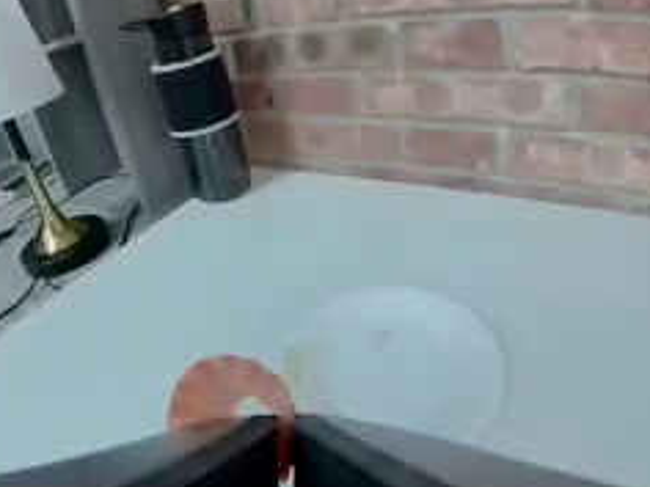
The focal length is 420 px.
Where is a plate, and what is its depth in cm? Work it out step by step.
Position in the image: (397, 359)
Opposite edges: (291, 337), (505, 376)
Size in the image = sqrt((505 - 291)^2 + (376 - 337)^2) = 218 px
Real size ≈ 15.1 cm
Depth = focal length * real size / size in the image = 420 * 15.1 / 218 = 29.1 cm
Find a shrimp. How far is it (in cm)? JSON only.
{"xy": [221, 392], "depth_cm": 11.6}
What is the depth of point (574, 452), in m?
0.190
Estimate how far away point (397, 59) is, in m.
0.428
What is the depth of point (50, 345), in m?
0.357
